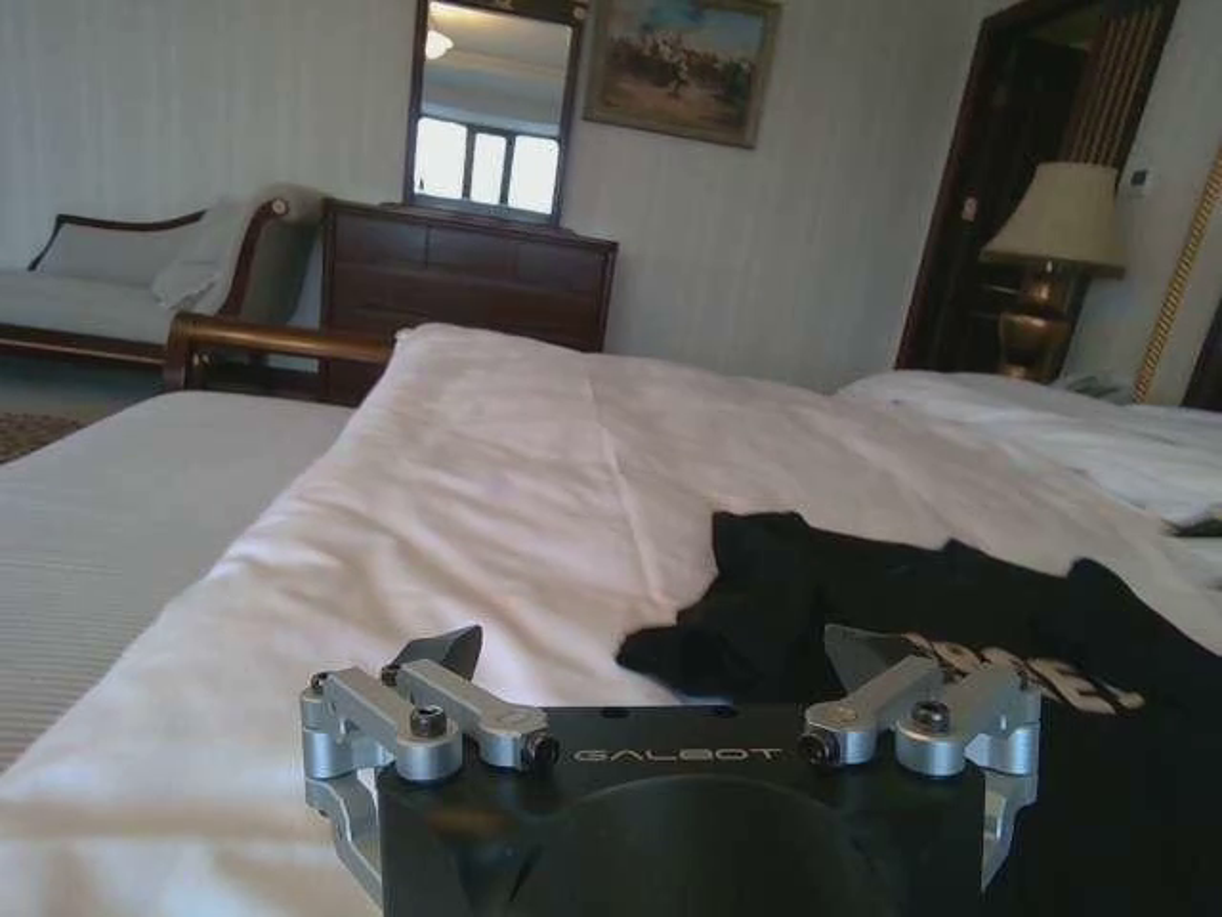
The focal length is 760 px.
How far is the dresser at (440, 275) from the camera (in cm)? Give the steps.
Actual span ≈ 113.3 cm
Opposite edges: (322, 263), (609, 294)
Span in the image = √((609 − 322)² + (294 − 263)²) = 289 px
Distance = focal length × actual span / span in the image = 760 × 113.3 / 289 = 298.0 cm
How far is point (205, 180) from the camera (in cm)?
321.2
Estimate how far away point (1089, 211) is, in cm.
228.3
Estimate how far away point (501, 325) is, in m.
3.086
